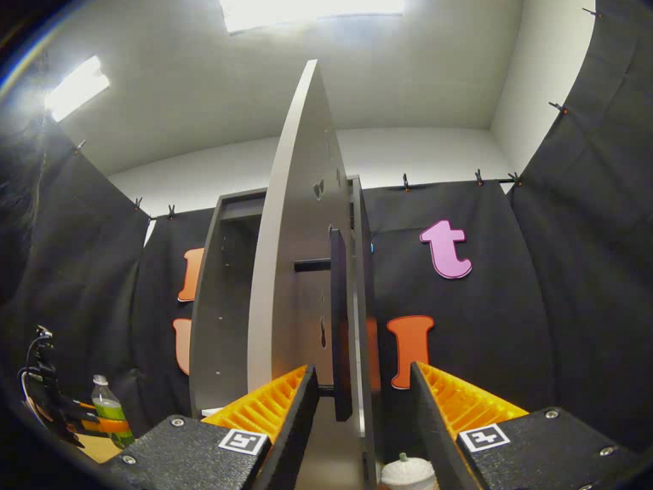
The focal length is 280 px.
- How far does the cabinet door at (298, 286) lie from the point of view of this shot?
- 19.8 centimetres.
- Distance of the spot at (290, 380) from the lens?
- 13.3 centimetres.
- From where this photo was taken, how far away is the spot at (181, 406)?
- 65.9 centimetres.
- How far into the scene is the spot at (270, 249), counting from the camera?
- 16.7 centimetres.
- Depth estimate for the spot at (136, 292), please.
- 87.2 centimetres.
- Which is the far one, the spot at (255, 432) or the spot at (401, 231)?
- The spot at (401, 231).
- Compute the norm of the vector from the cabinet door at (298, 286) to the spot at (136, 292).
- 100.9 centimetres.
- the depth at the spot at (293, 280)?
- 19.0 centimetres.
